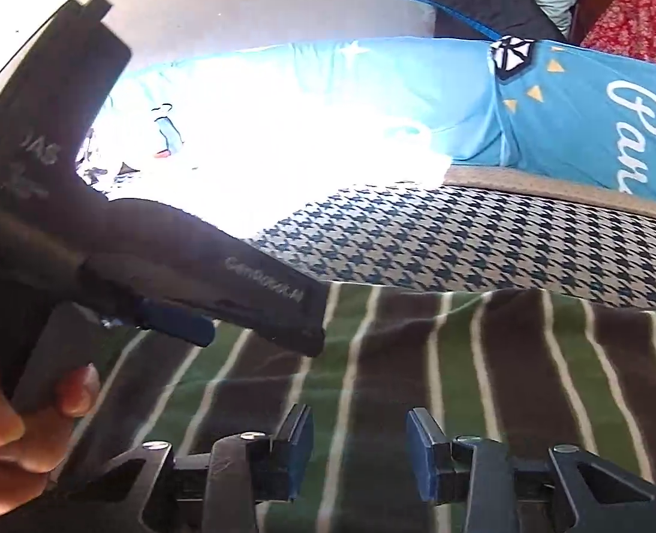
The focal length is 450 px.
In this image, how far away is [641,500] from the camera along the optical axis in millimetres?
56

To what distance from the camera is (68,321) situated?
13.5 centimetres

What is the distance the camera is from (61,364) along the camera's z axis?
0.133 metres

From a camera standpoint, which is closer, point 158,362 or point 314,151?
point 158,362

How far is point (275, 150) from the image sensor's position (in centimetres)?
62.4

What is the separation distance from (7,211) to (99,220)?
2.9cm

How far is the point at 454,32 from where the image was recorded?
1.341m

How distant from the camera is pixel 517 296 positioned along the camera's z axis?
27.0 cm

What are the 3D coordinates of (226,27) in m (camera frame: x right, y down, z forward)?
(-0.275, -0.644, 1.053)

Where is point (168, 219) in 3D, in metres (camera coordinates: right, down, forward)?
(-0.047, -0.014, 0.125)

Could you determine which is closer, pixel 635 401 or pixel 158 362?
pixel 635 401

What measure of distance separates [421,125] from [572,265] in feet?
0.915

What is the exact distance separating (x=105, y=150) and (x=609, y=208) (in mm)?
815

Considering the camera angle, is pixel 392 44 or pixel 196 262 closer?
pixel 196 262

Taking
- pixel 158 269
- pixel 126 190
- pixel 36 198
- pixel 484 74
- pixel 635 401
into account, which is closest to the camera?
pixel 36 198

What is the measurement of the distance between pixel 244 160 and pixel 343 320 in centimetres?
40.6

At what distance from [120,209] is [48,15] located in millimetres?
979

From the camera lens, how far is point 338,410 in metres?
0.228

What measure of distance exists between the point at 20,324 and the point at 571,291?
0.346 m

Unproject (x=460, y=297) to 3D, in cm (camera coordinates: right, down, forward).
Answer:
(8.8, 2.0, 28.8)

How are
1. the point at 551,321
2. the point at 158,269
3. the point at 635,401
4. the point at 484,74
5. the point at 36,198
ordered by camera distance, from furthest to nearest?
the point at 484,74 > the point at 551,321 > the point at 635,401 > the point at 158,269 > the point at 36,198

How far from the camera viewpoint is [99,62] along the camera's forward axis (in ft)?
0.362

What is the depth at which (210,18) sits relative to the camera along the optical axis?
101.0 centimetres
